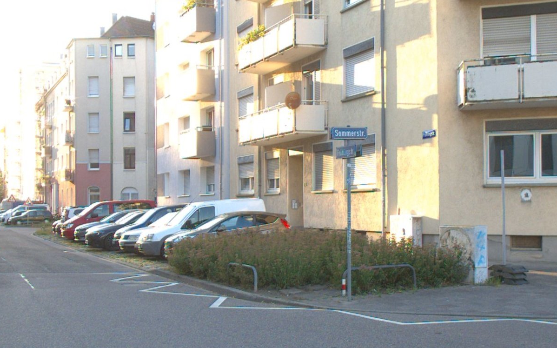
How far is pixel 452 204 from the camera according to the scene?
1979 cm

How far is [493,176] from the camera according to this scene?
772 inches

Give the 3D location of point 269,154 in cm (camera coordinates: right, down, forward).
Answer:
(-35, -77, 3042)

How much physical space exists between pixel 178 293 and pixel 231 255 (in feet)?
6.70

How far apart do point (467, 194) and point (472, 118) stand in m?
1.90

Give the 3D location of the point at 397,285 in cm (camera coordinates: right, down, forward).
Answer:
(229, 205, 1444)

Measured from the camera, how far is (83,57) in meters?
75.2

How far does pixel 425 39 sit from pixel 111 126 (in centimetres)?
5810

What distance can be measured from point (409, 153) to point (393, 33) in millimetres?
3481

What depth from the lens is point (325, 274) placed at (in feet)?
51.1

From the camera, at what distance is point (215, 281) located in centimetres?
1593

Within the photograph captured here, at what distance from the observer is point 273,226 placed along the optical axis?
19560 mm

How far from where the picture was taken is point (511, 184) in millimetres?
19341

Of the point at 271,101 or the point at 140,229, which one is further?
the point at 271,101

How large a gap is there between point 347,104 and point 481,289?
11593 millimetres

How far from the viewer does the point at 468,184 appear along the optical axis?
19653 millimetres

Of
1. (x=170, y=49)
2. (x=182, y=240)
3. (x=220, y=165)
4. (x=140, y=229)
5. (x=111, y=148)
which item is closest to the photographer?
(x=182, y=240)

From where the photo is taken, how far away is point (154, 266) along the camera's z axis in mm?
20662

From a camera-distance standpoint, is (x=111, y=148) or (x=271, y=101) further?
(x=111, y=148)

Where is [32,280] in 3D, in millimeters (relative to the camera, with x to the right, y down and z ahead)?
(-5630, 2315, 17064)

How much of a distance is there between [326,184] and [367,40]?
5122 millimetres

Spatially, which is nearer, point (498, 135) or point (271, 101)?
point (498, 135)

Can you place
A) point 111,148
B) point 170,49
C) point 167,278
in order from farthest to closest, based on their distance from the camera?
1. point 111,148
2. point 170,49
3. point 167,278
